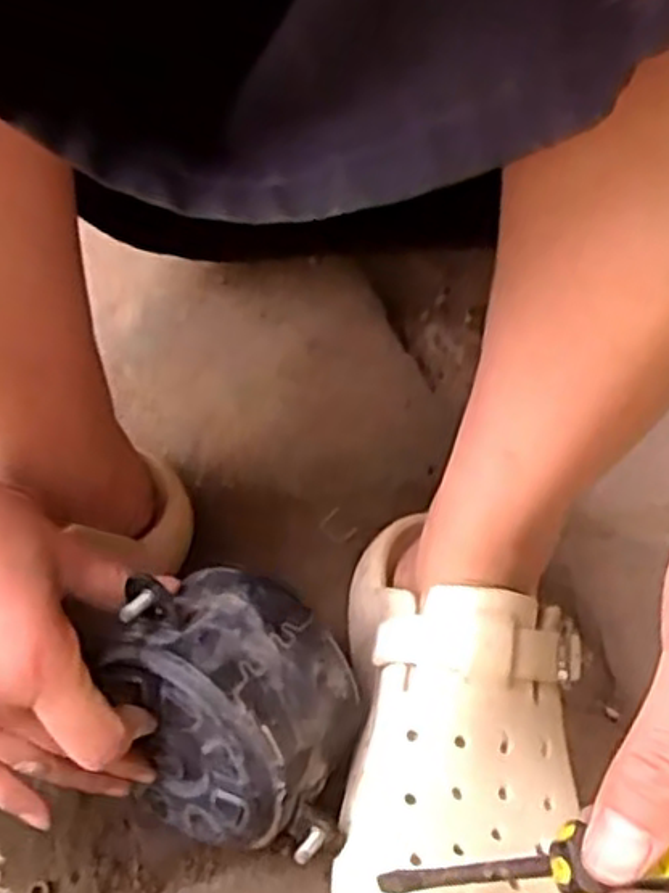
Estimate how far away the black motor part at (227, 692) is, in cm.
40.8
